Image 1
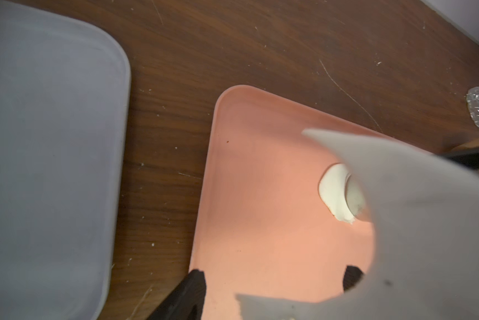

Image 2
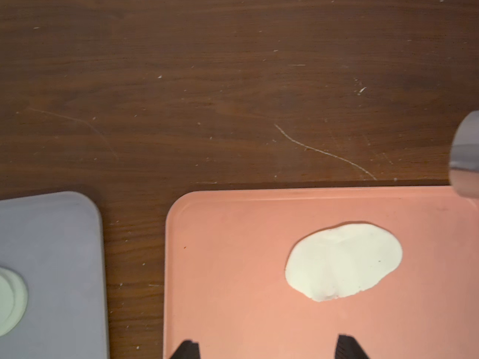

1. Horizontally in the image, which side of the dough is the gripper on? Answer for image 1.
Left
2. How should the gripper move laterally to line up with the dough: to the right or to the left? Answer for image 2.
Right
